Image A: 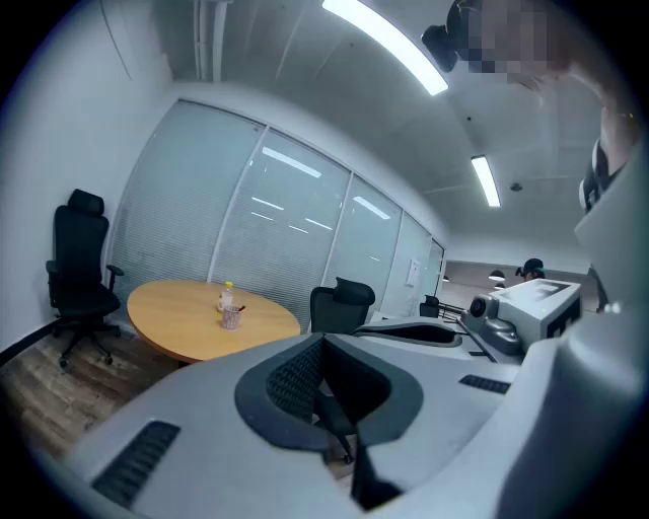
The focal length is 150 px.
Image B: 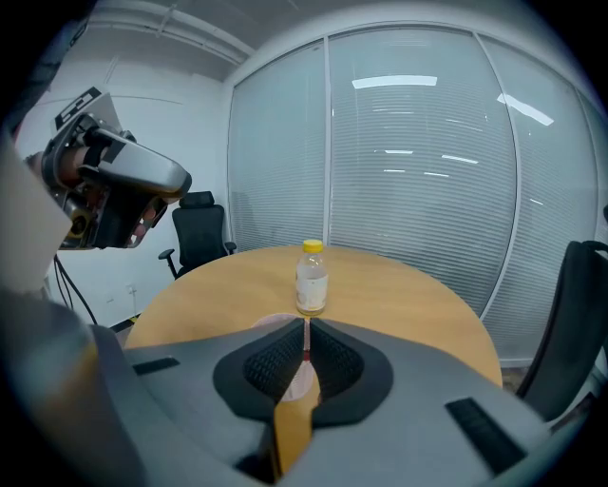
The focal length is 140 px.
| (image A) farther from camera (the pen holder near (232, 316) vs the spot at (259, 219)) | The spot at (259, 219). |
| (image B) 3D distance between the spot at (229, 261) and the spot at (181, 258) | 1.06 meters. |
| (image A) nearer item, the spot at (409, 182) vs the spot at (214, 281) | The spot at (214, 281). |
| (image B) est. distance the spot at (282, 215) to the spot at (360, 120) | 0.81 meters. |
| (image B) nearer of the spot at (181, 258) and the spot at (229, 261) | The spot at (229, 261). |
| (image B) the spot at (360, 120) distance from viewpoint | 0.63 meters. |
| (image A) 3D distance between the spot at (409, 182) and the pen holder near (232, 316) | 2.95 meters. |
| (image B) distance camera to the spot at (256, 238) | 1.30 meters. |
